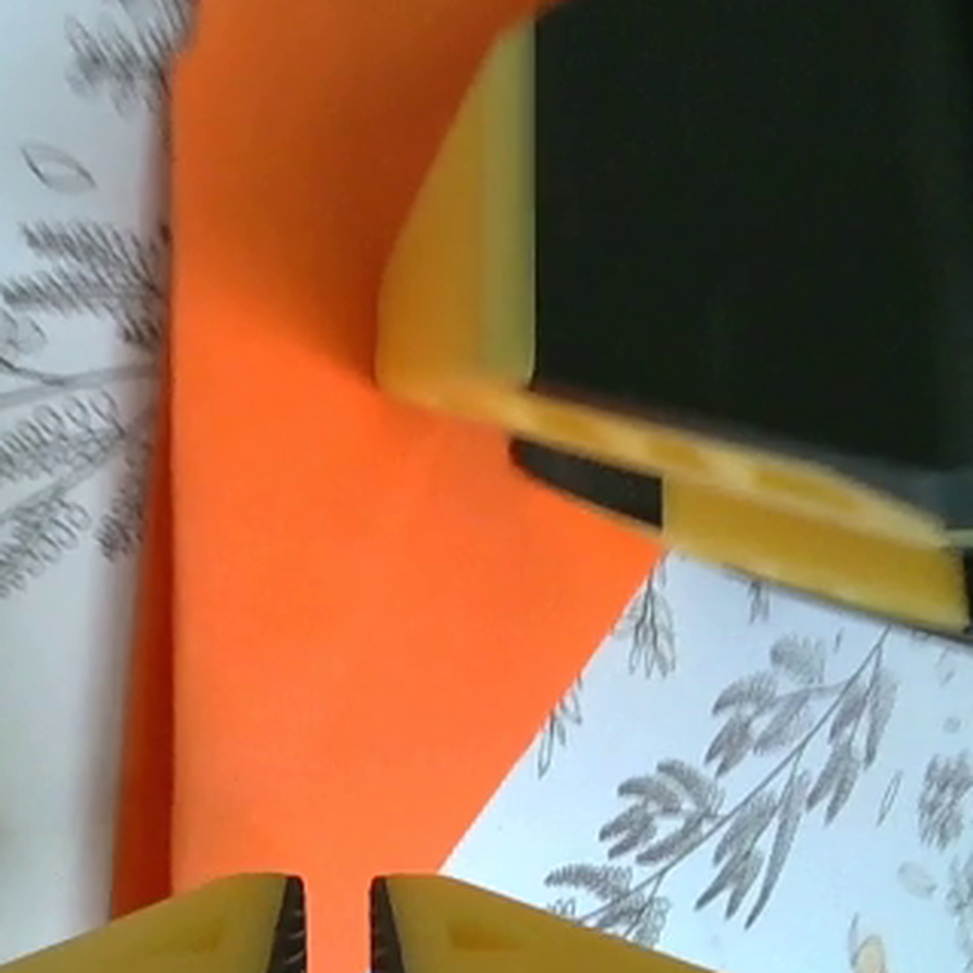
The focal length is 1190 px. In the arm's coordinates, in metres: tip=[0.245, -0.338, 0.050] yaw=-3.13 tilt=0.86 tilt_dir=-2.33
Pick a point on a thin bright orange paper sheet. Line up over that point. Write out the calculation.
Thin bright orange paper sheet: pixel (384, 609)
Spot straight below the gripper: (121, 862)
Offset right in the image ≈ 0.034 m
Offset up in the image ≈ 0.026 m
Image right, in the arm's axes = (cos(yaw), sin(yaw)) = (cos(-3.13), sin(-3.13)) = (-1.000, -0.012)
Image up, in the arm's axes = (-sin(yaw), cos(yaw)) = (0.012, -1.000)
Move = offset right · image right + offset up · image up = 0.034 · (-1.000, -0.012) + 0.026 · (0.012, -1.000) = (-0.034, -0.026) m
New position = tip + move = (0.245, -0.338) + (-0.034, -0.026) = (0.211, -0.364) m
Length of the move = √((-0.034)² + (-0.026)²) = 0.043 m
Lined up before moving (within 0.02 m)? 0.043 ≥ 0.02, so no
